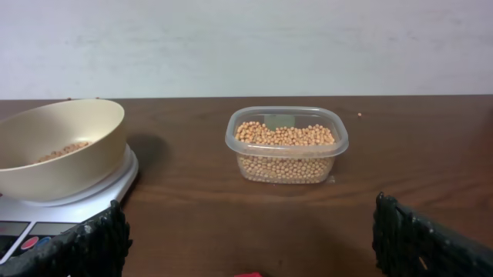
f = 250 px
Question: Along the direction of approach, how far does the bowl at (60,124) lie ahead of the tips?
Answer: 0.267 metres more.

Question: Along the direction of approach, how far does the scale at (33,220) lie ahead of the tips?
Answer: 0.145 metres more.

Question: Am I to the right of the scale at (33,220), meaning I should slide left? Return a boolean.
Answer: true

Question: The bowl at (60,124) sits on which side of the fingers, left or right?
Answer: I'm going with left.

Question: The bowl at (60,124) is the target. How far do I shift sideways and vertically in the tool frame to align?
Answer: The in-plane displacement from the gripper axis to the bowl at (60,124) amounts to 0.274 metres to the left and 0.063 metres down.

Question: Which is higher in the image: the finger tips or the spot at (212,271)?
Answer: In the image, the finger tips appear higher than the spot at (212,271).

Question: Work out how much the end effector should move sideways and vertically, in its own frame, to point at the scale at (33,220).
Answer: Move 0.242 metres to the left and 0.134 metres down.

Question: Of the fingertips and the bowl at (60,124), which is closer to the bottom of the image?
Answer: The fingertips are nearer the bottom of the image than the bowl at (60,124).

